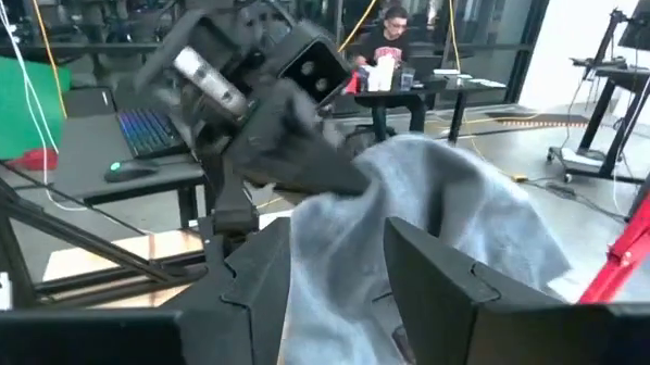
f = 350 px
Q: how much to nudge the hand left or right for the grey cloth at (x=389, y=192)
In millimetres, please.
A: Just about 30 millimetres right.
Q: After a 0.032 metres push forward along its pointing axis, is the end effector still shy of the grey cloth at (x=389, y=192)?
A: yes
